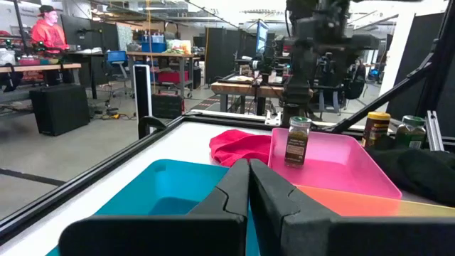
Question: Can the hand, opened 2.8 centimetres, get around the green-lidded spice jar?
[A] No
[B] Yes
Answer: A

Question: Find the depth of the green-lidded spice jar.
[A] 24.6 centimetres
[B] 49.4 centimetres
Answer: B

Question: How long is the green-lidded spice jar, measured along its longest visible side?
[A] 23.3 centimetres
[B] 11.2 centimetres
Answer: B

